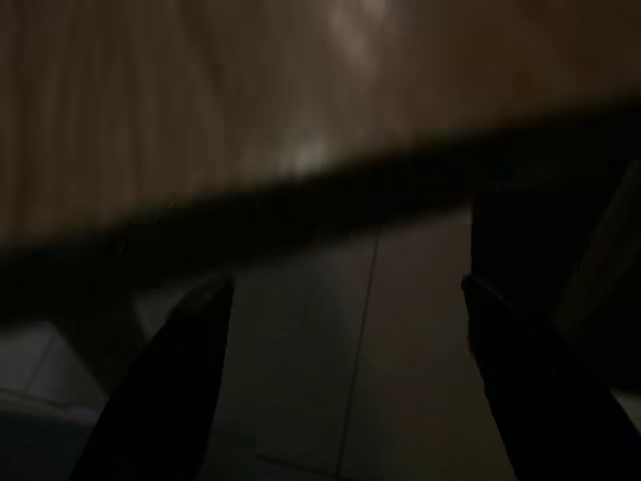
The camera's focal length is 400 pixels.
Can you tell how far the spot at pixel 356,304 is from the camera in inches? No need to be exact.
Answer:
31 in.
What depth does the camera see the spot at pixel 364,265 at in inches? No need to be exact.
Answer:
32 in.
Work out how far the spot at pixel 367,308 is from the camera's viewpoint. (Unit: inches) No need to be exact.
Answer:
30 in.
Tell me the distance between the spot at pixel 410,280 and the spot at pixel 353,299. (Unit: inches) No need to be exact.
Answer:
5 in.
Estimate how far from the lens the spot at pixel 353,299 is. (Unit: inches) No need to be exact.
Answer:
31 in.
